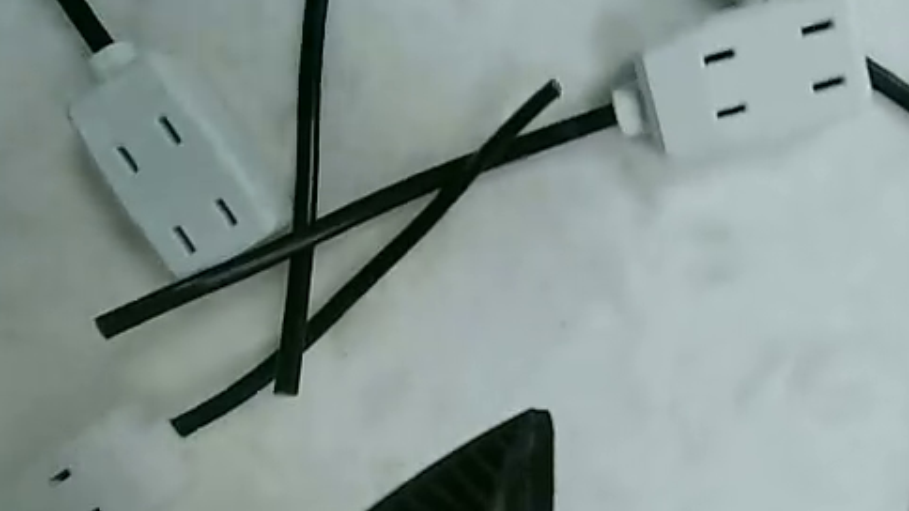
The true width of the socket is 1 in.
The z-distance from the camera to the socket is 7 in.
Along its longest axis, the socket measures 2 in.
